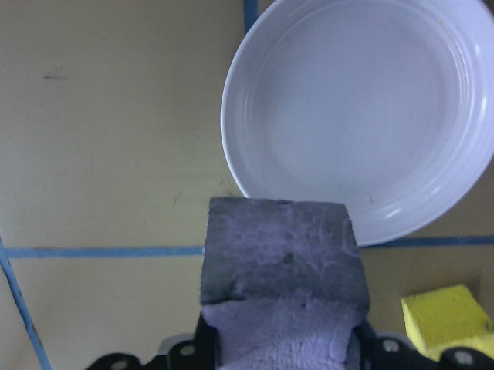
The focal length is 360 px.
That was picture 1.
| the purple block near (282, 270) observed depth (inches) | 4.6 |
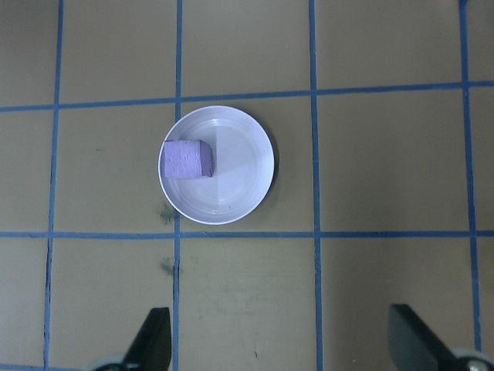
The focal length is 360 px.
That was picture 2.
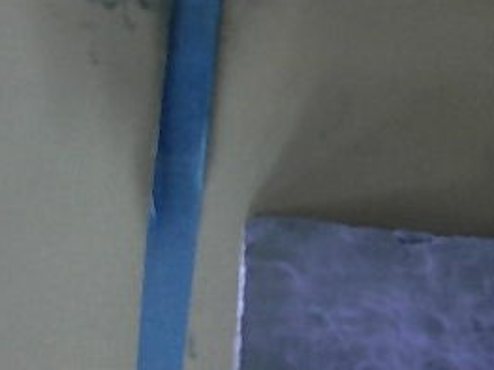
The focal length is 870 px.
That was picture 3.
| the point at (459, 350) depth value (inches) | 5.7 |
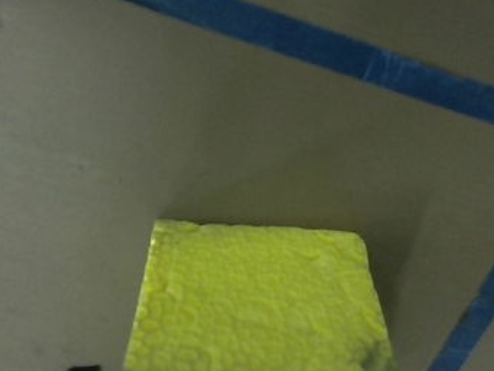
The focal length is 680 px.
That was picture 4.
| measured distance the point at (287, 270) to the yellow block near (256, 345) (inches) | 1.1 |
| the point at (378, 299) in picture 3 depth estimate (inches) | 6.0 |
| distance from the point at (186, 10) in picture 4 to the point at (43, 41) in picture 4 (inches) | 1.4 |
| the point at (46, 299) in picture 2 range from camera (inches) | 25.2 |
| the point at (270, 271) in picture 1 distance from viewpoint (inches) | 4.5 |
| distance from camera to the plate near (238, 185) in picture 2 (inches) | 24.0 |
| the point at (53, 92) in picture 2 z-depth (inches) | 26.7 |
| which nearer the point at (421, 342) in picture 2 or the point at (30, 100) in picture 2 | point at (421, 342) in picture 2 |
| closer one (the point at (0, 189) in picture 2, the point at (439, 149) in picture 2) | point at (439, 149) in picture 2 |
